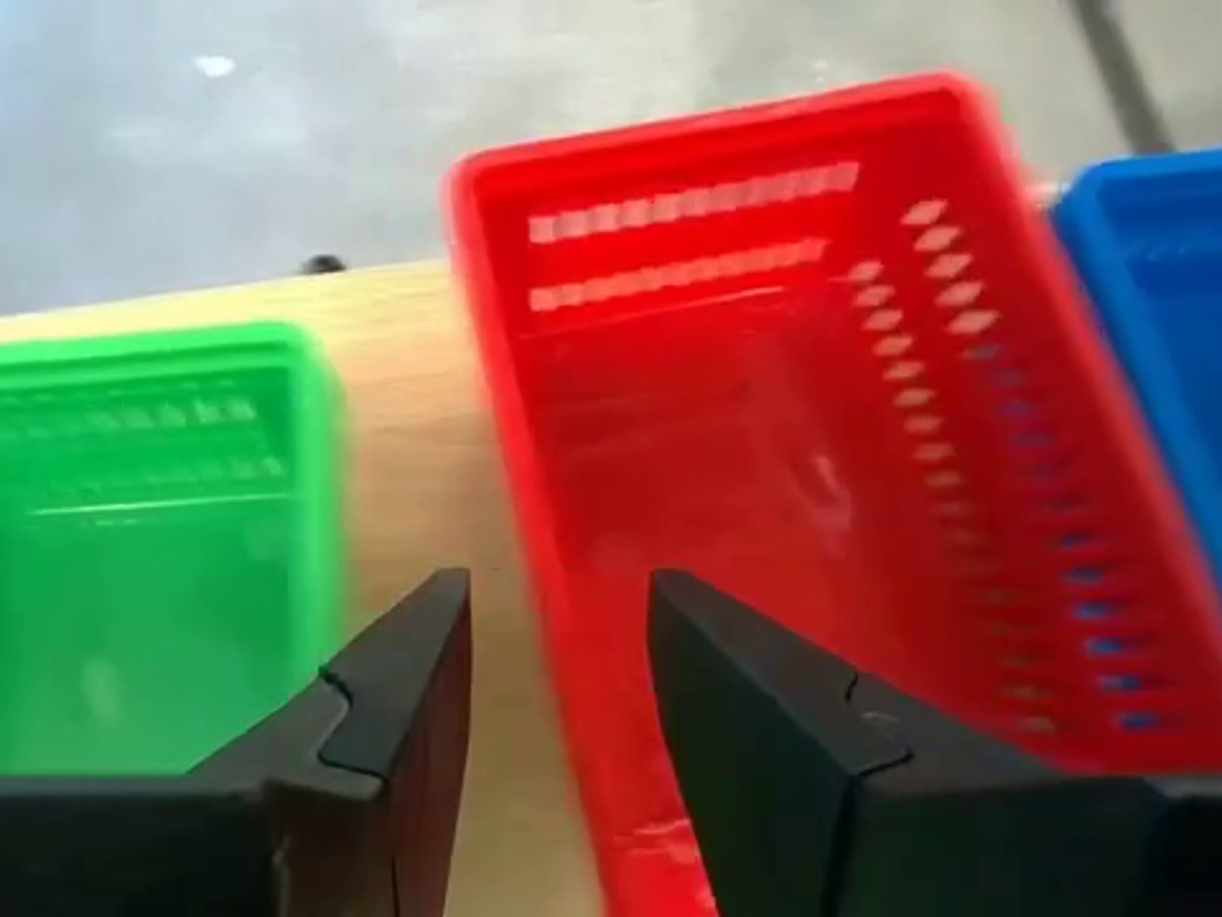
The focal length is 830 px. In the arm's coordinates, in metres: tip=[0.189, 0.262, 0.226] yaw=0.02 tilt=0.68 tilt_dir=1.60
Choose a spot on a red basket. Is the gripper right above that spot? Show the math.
Red basket: at (815, 416)
Where the gripper would land: (559, 642)
Gap right in the picture ≈ 0.070 m
Gap up in the picture ≈ 0.063 m
Picture right, in the arm's axes = (cos(yaw), sin(yaw)) = (cos(0.02), sin(0.02)) = (1.000, 0.020)
Picture up, in the arm's axes = (-sin(yaw), cos(yaw)) = (-0.020, 1.000)
Move = gap right × picture right + gap up × picture up = 0.070 × (1.000, 0.020) + 0.063 × (-0.020, 1.000) = (0.069, 0.064) m
Target = tip + move = (0.189, 0.262) + (0.069, 0.064) = (0.258, 0.326) m
Distance to move = √(0.069² + 0.064²) = 0.094 m
Lined up (within 0.02 m)? 0.094 ≥ 0.02, so no
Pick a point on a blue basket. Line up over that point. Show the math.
Blue basket: at (1179, 225)
Where the gripper would land: (559, 642)
Gap right in the picture ≈ 0.140 m
Gap up in the picture ≈ 0.090 m
Picture right, in the arm's axes = (cos(yaw), sin(yaw)) = (cos(0.02), sin(0.02)) = (1.000, 0.020)
Picture up, in the arm's axes = (-sin(yaw), cos(yaw)) = (-0.020, 1.000)
Move = gap right × picture right + gap up × picture up = 0.140 × (1.000, 0.020) + 0.090 × (-0.020, 1.000) = (0.138, 0.093) m
Target = tip + move = (0.189, 0.262) + (0.138, 0.093) = (0.327, 0.355) m
Distance to move = √(0.138² + 0.093²) = 0.166 m
Already lined up (within 0.02 m)? 0.166 ≥ 0.02, so no
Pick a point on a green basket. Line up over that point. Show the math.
Green basket: at (14, 533)
Where the gripper would land: (559, 642)
Gap right in the picture ≈ -0.131 m
Gap up in the picture ≈ 0.034 m
Picture right, in the arm's axes = (cos(yaw), sin(yaw)) = (cos(0.02), sin(0.02)) = (1.000, 0.020)
Picture up, in the arm's axes = (-sin(yaw), cos(yaw)) = (-0.020, 1.000)
Move = gap right × picture right + gap up × picture up = -0.131 × (1.000, 0.020) + 0.034 × (-0.020, 1.000) = (-0.132, 0.031) m
Target = tip + move = (0.189, 0.262) + (-0.132, 0.031) = (0.057, 0.293) m
Distance to move = √((-0.132)² + 0.031²) = 0.136 m
Already lined up (within 0.02 m)? 0.136 ≥ 0.02, so no
